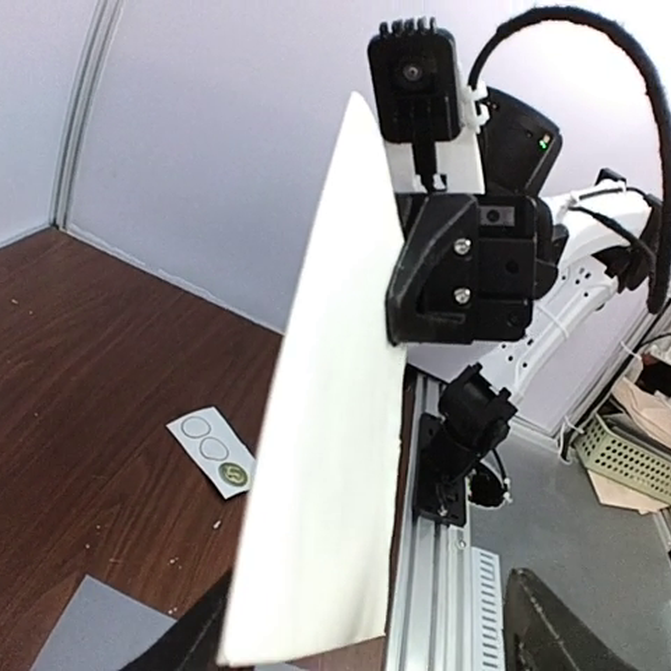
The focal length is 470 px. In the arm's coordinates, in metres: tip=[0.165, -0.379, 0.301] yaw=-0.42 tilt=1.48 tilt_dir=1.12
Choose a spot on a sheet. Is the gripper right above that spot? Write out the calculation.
Sheet: at (309, 593)
Where the gripper would land: (370, 606)
Error right in the picture ≈ -0.019 m
Error up in the picture ≈ -0.013 m (as if seen from straight overhead; perspective puts the point's pixel above the landing spot)
Picture right, in the arm's axes = (cos(yaw), sin(yaw)) = (cos(-0.42), sin(-0.42)) = (0.913, -0.408)
Picture up, in the arm's axes = (-sin(yaw), cos(yaw)) = (0.408, 0.913)
Move = error right × picture right + error up × picture up = -0.019 × (0.913, -0.408) + (-0.013) × (0.408, 0.913) = (-0.023, -0.004) m
New position = tip + move = (0.165, -0.379) + (-0.023, -0.004) = (0.142, -0.383) m
Length of the move = √((-0.023)² + (-0.004)²) = 0.023 m
Lined up (within 0.02 m)? 0.023 ≥ 0.02, so no
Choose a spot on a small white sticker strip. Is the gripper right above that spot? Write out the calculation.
Small white sticker strip: at (206, 436)
Where the gripper would land: (370, 606)
Error right in the picture ≈ -0.087 m
Error up in the picture ≈ 0.314 m
Picture right, in the arm's axes = (cos(yaw), sin(yaw)) = (cos(-0.42), sin(-0.42)) = (0.913, -0.408)
Picture up, in the arm's axes = (-sin(yaw), cos(yaw)) = (0.408, 0.913)
Move = error right × picture right + error up × picture up = -0.087 × (0.913, -0.408) + 0.314 × (0.408, 0.913) = (0.049, 0.322) m
New position = tip + move = (0.165, -0.379) + (0.049, 0.322) = (0.214, -0.057) m
Length of the move = √(0.049² + 0.322²) = 0.326 m
Lined up (within 0.02 m)? 0.326 ≥ 0.02, so no
